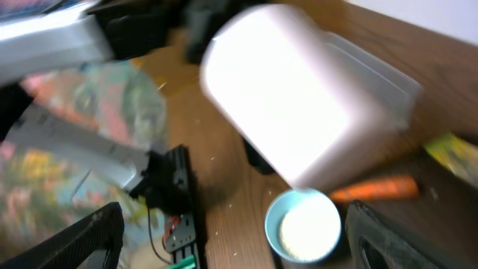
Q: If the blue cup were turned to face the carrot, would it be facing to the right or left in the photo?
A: right
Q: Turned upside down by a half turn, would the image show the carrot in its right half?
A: no
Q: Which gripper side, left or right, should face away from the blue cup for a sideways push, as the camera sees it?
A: left
